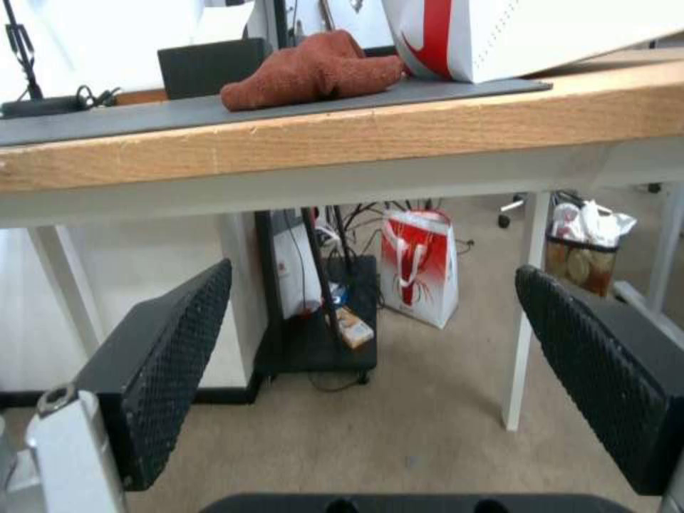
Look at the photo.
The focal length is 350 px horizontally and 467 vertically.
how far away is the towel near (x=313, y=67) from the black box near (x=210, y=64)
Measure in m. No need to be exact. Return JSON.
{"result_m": 0.61}

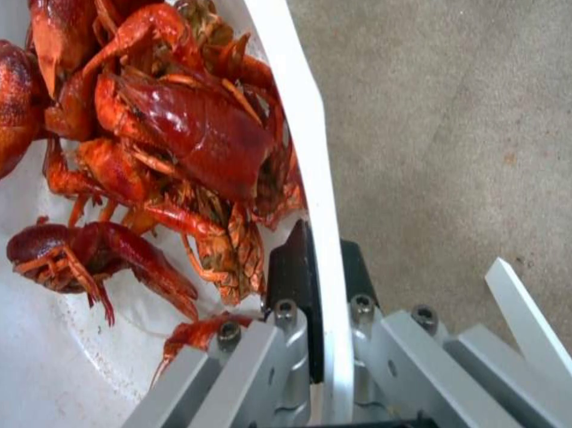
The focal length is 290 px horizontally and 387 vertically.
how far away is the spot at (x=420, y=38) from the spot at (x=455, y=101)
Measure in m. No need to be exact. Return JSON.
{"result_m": 0.12}

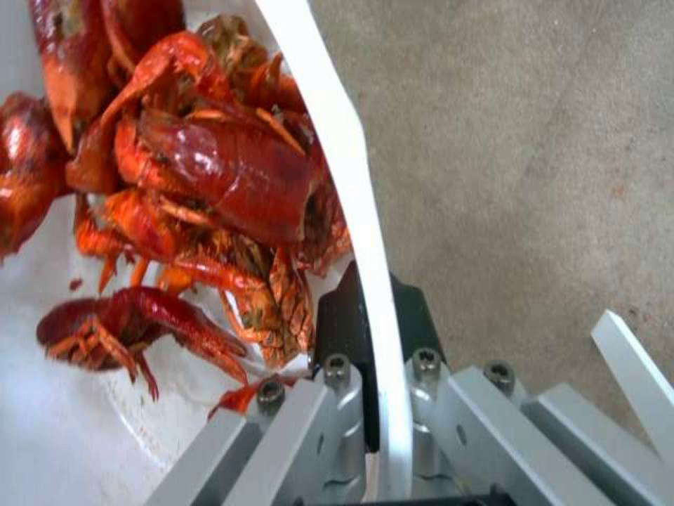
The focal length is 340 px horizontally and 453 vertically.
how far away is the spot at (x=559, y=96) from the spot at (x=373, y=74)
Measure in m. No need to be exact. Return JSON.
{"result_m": 0.33}

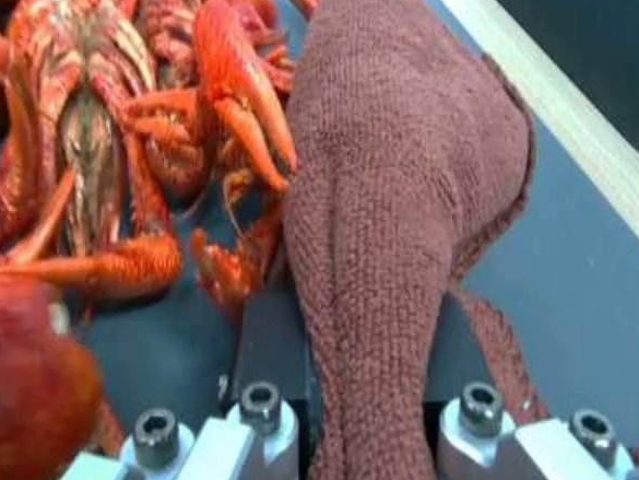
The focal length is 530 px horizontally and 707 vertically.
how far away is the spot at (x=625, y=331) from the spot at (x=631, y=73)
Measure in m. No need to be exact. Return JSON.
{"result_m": 0.30}

